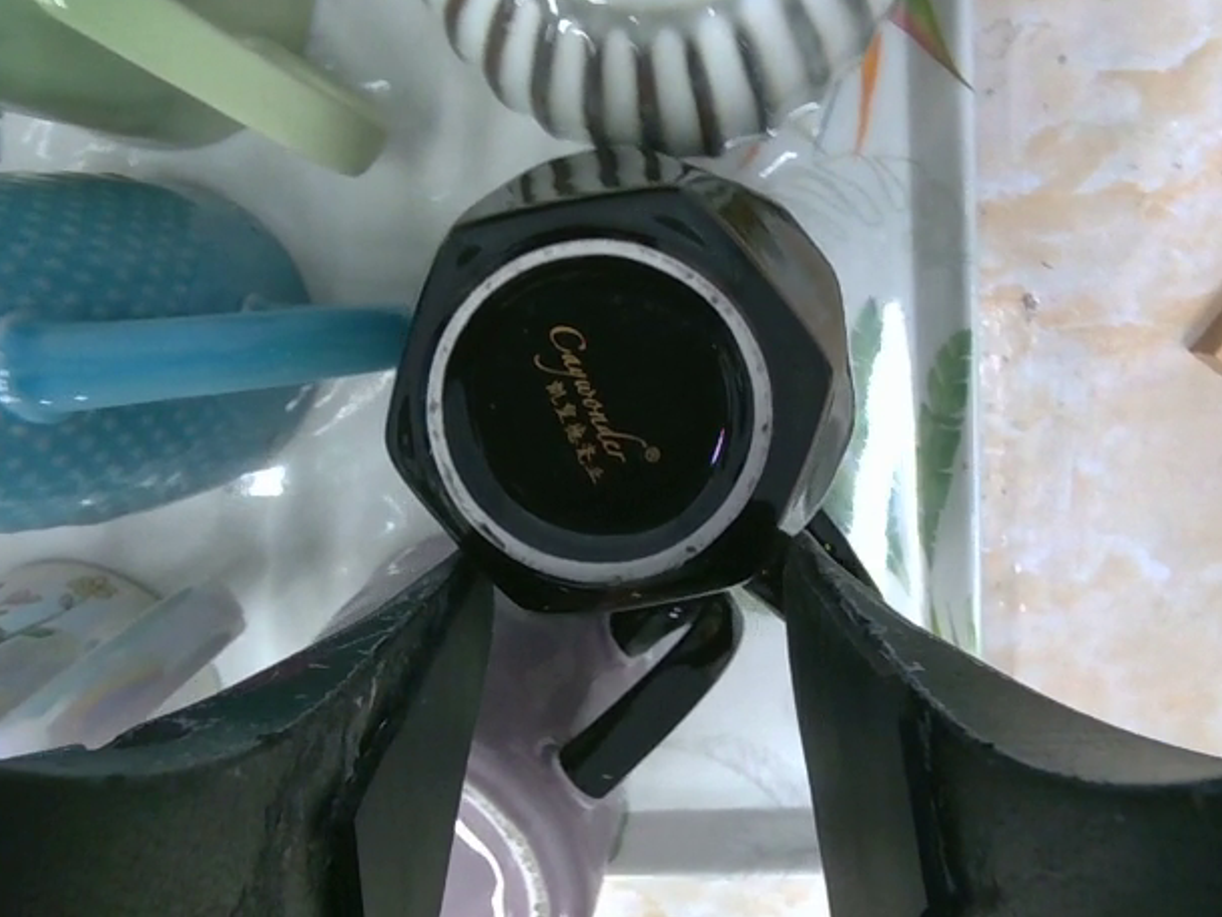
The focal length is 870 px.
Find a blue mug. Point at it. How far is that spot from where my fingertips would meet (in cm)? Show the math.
Where the fingertips would meet: at (637, 565), depth ≈ 14.9 cm
Blue mug: at (73, 344), depth ≈ 14.9 cm
Forward = object depth − fingertip depth = 14.9 − 14.9 = 0.0 cm
Right of the fingertips ≈ -9.8 cm
Down from the fingertips ≈ -3.8 cm
Distance = √(forward² + right² + down²) = √(0.0² + (-9.8)² + (-3.8)²) = 10.5 cm
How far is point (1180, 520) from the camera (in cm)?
22.7
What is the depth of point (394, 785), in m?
0.089
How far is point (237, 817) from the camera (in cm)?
5.7
